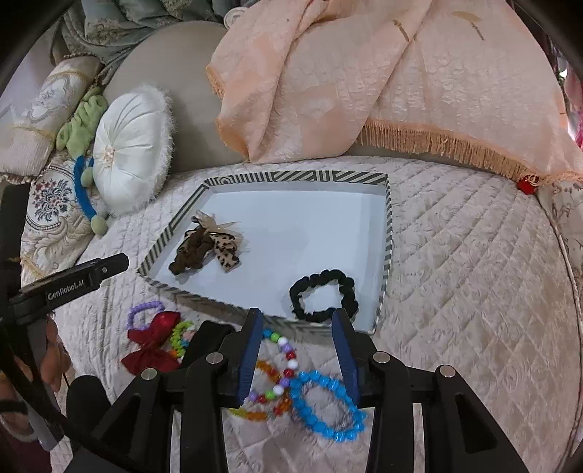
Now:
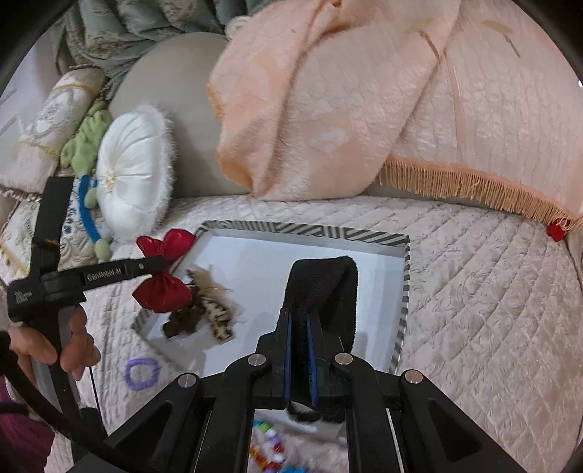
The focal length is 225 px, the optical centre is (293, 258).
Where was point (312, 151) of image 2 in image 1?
[302, 117]
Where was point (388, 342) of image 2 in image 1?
[379, 256]
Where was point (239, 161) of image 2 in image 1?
[237, 129]
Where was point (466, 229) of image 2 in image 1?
[438, 177]
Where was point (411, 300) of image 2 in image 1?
[394, 224]
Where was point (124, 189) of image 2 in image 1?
[124, 160]
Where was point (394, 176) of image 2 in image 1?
[373, 136]
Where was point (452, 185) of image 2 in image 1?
[423, 142]
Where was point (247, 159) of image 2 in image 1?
[244, 128]
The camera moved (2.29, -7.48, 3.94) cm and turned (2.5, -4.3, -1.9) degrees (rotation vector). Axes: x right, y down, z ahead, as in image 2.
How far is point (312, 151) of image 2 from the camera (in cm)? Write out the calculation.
In image 1: (302, 117)
Lens distortion: too large to triangulate
Estimated depth ≈ 33.4 cm
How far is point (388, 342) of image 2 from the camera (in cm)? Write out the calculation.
In image 1: (379, 256)
Lens distortion: too large to triangulate
Estimated depth ≈ 19.8 cm
